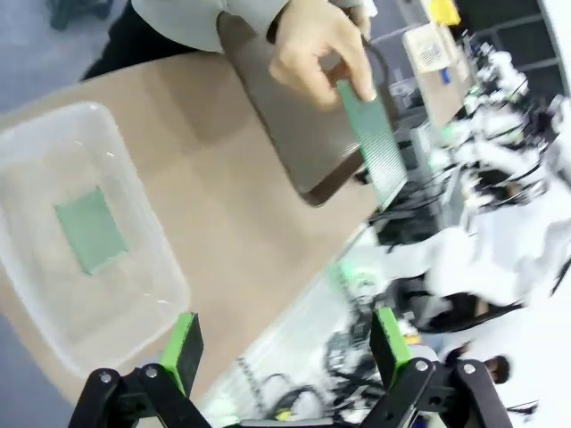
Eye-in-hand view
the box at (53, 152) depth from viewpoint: 39 cm
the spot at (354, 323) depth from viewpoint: 113 cm
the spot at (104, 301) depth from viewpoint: 43 cm
